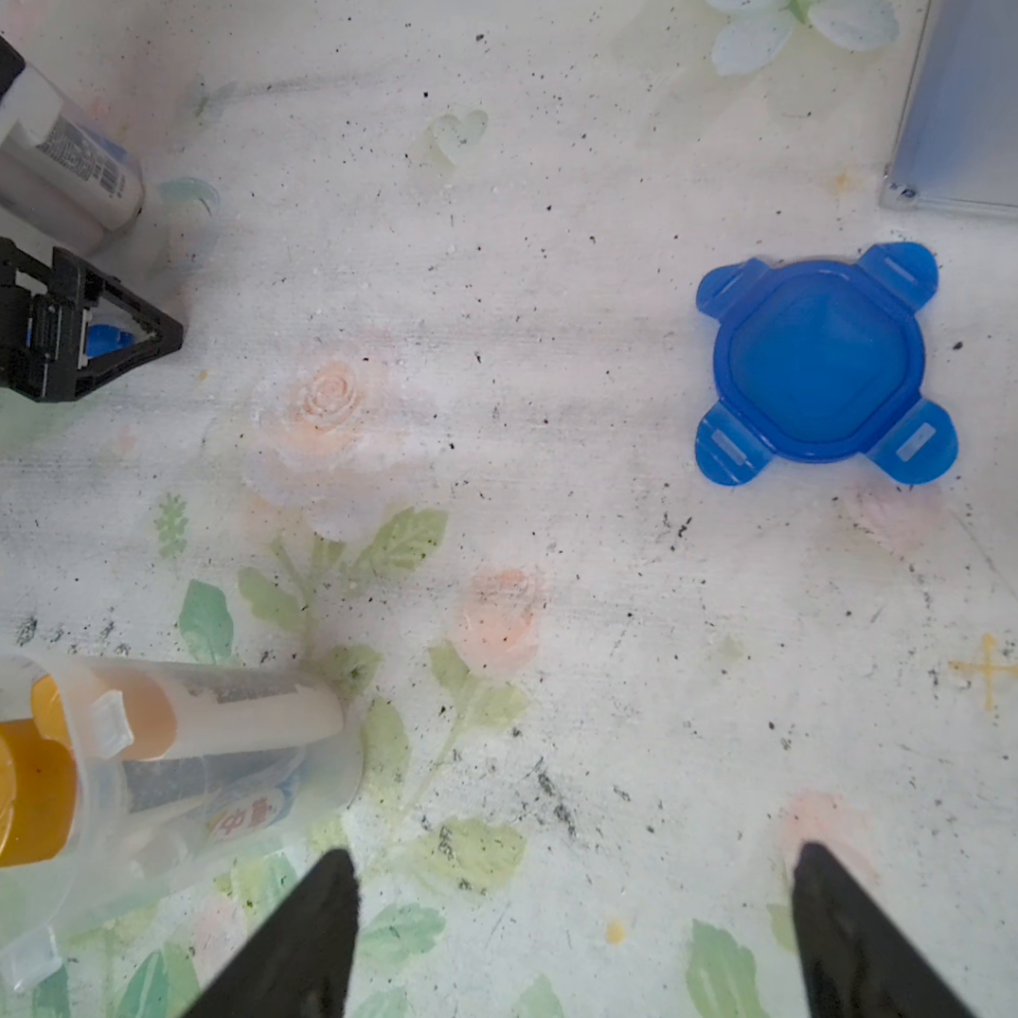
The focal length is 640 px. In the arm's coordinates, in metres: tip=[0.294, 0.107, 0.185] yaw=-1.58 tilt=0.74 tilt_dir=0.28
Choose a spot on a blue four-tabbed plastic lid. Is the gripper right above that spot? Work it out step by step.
Blue four-tabbed plastic lid: at (825, 366)
Going straight down, the gripper lands at: (684, 748)
Gap right in the picture ~ 0.066 m
Gap up in the picture ~ 0.148 m
Picture right, in the arm's axes = (cos(yaw), sin(yaw)) = (cos(-1.58), sin(-1.58)) = (-0.009, -1.000)
Picture up, in the arm's axes = (-sin(yaw), cos(yaw)) = (1.000, -0.009)
Move = gap right * picture right + gap up * picture up = 0.066 * (-0.009, -1.000) + 0.148 * (1.000, -0.009) = (0.147, -0.067) m
New position = tip + move = (0.294, 0.107) + (0.147, -0.067) = (0.441, 0.040) m
Length of the move = sqrt(0.147**2 + (-0.067)**2) = 0.162 m
Lined up (within 0.02 m)? 0.162 >= 0.02, so no
